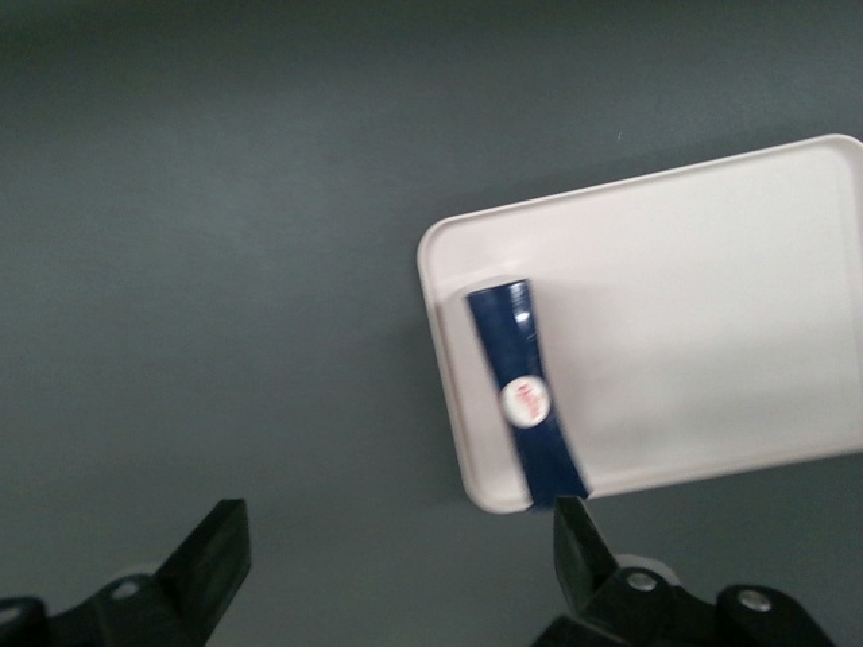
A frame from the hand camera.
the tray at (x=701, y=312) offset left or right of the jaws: right by 23 cm
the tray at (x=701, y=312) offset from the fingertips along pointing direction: 27 cm
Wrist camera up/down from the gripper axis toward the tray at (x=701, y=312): up
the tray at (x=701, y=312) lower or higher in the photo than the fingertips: higher
